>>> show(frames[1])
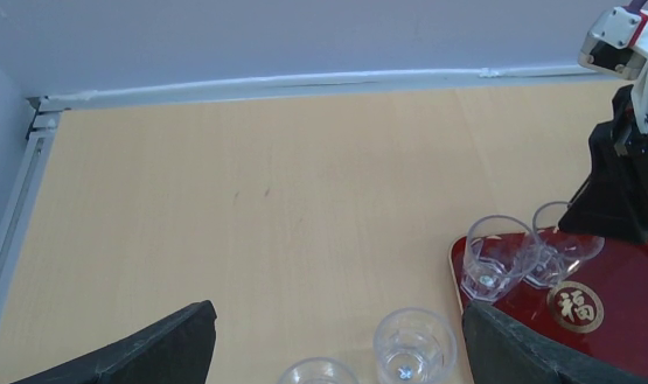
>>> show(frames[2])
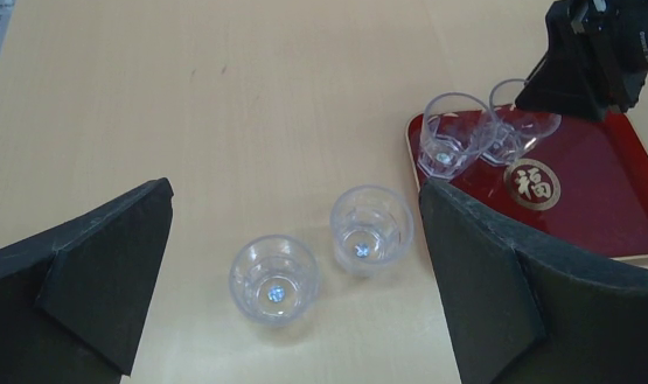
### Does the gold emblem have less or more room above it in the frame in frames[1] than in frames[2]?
More

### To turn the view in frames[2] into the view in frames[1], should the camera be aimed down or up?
Up

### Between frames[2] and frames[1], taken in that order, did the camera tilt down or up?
Up

